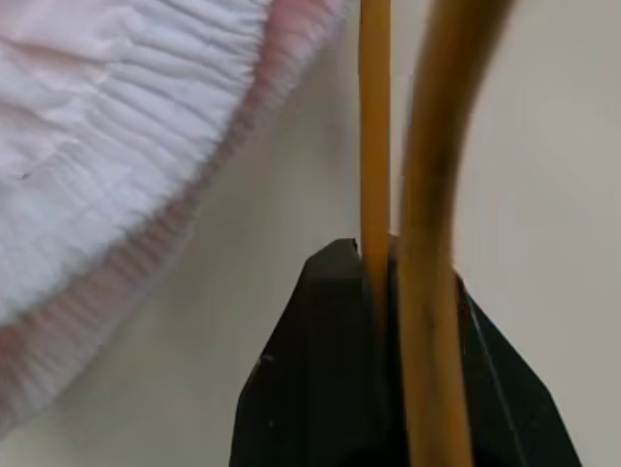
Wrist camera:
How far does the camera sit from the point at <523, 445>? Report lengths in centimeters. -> About 6.2 cm.
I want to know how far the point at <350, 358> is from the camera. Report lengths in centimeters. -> 6.8 cm or so.
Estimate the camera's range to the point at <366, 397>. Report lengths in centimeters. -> It's about 6.5 cm away.
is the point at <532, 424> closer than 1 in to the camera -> no
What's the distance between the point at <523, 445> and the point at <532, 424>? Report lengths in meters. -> About 0.003 m apart.
